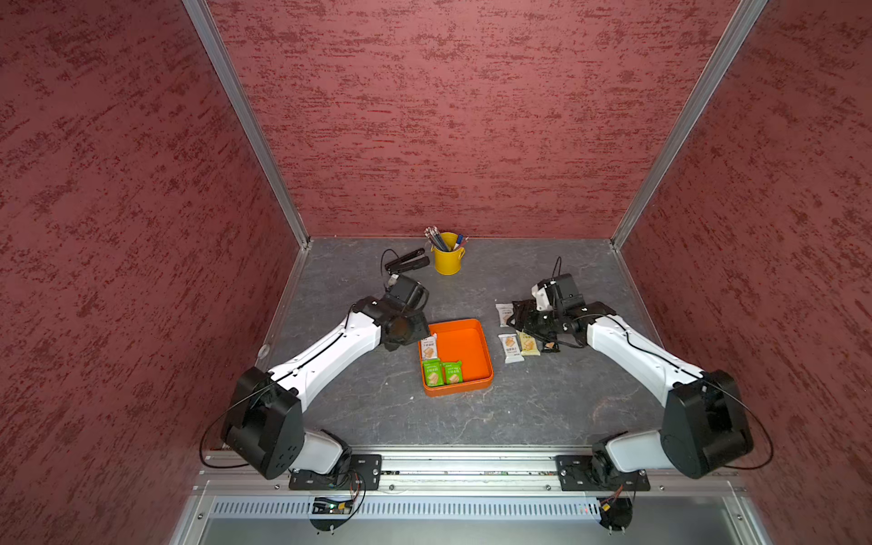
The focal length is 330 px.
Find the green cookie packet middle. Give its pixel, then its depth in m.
(453, 369), 0.898 m
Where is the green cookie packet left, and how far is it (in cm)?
(433, 367), 88.3 cm
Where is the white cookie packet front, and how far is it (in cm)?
(510, 345), 94.6 cm
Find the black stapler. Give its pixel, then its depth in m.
(417, 258), 1.149 m
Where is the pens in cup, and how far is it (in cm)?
(432, 232), 101.6 cm
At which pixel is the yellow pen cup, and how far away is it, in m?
(447, 262), 1.093 m
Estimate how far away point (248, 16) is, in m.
0.74
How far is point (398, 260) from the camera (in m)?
1.14
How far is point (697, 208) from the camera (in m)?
0.89
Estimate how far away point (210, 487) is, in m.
0.74
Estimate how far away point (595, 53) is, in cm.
78.8
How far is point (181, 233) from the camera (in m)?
0.70
